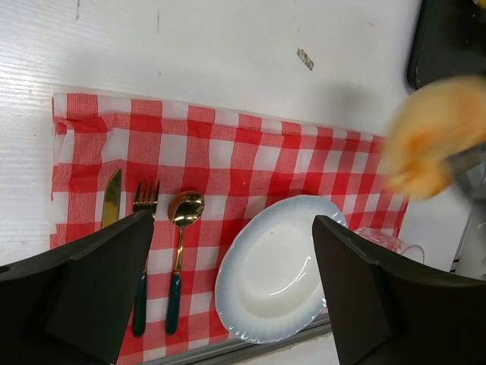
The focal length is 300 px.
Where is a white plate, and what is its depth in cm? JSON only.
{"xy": [269, 287], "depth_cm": 41.3}
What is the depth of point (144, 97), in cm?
27.8
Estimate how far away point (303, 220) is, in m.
0.39
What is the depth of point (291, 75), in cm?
35.0
